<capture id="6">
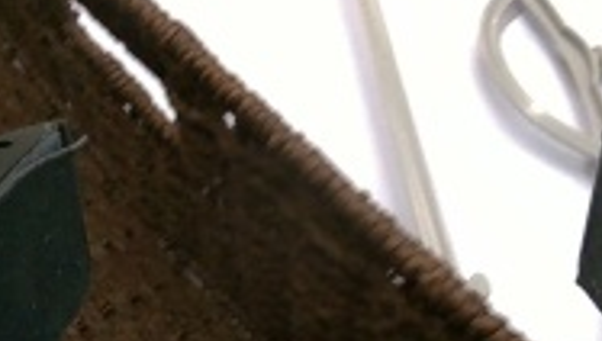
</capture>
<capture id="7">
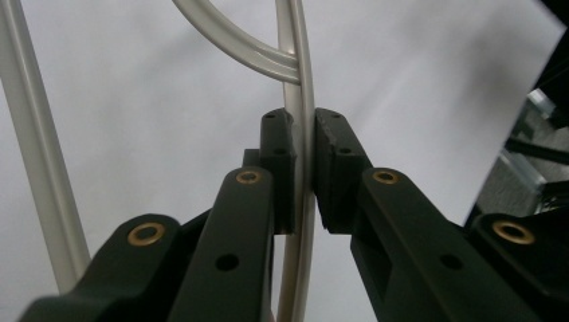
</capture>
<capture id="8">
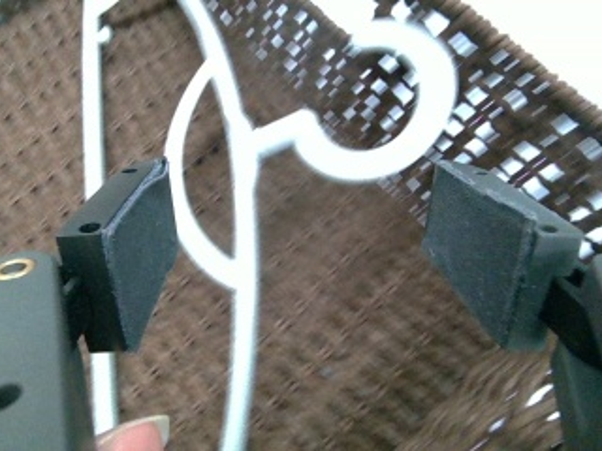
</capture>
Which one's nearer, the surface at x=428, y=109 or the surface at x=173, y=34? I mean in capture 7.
surface at x=173, y=34
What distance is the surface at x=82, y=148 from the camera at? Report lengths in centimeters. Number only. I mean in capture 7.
14.9
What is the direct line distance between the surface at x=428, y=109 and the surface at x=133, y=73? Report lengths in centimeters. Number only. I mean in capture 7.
22.1
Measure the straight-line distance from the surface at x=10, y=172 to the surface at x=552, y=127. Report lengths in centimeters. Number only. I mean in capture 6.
26.5
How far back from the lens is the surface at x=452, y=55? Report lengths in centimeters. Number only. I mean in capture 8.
15.6
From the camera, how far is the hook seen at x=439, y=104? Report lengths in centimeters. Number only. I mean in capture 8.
17.6
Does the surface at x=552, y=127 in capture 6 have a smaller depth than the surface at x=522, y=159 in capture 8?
no
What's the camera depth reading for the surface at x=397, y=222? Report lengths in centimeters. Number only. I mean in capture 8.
23.7
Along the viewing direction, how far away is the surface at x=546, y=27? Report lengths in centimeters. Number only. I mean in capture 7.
33.2
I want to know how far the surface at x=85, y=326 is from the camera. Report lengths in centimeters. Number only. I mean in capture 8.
7.7
